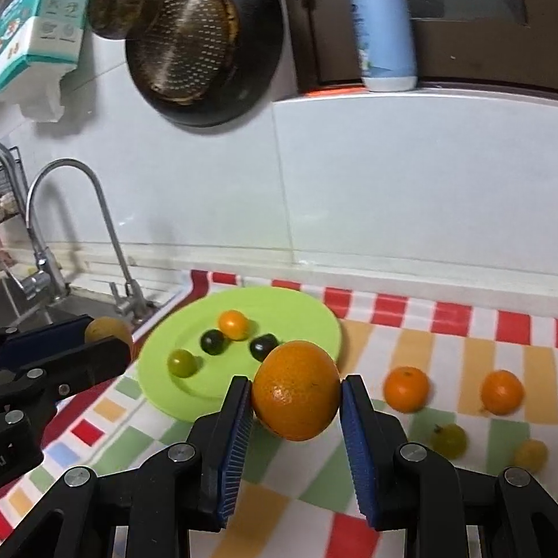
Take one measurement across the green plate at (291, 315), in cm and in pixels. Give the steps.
Real span ≈ 22.1 cm
Edge pixels: (138, 382), (329, 309)
Span in the image = √((329 − 138)² + (382 − 309)²) = 204 px
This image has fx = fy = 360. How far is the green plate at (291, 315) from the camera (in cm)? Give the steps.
Distance from the camera = focal length × real span / span in the image = 360 × 22.1 / 204 = 39.0 cm
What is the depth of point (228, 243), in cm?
48.7
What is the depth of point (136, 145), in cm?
45.5
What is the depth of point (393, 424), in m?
0.092
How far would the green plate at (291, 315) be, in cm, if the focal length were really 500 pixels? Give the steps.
Distance from the camera = focal length × real span / span in the image = 500 × 22.1 / 204 = 54.2 cm
